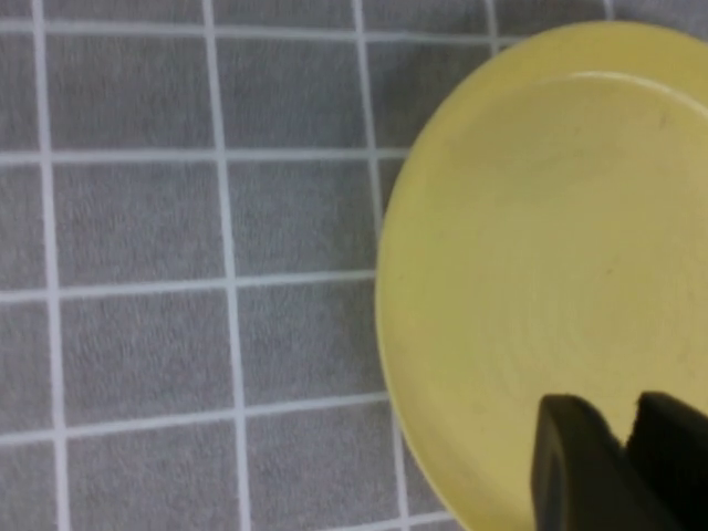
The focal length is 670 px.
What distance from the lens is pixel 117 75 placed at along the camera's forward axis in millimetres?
206

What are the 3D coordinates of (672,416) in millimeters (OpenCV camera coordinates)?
(48, 21, 101)

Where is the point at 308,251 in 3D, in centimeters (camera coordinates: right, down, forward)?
(-1.4, -0.7, 21.4)

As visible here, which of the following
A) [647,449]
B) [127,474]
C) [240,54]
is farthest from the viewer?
[240,54]

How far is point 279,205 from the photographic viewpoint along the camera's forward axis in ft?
0.701

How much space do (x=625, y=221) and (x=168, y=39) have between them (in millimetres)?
169

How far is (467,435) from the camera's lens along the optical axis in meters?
0.220

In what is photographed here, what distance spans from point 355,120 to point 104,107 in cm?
7.9

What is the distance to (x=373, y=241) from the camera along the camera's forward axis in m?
0.220

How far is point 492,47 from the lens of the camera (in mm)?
240

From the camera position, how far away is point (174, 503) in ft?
0.643

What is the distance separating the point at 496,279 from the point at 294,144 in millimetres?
82

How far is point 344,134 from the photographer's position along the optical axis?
0.729 ft

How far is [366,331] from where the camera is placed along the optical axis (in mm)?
215

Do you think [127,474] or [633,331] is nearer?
[127,474]

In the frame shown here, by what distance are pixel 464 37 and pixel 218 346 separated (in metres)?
0.138

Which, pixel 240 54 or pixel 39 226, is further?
pixel 240 54

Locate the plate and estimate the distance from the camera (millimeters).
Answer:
(553, 245), 236 millimeters
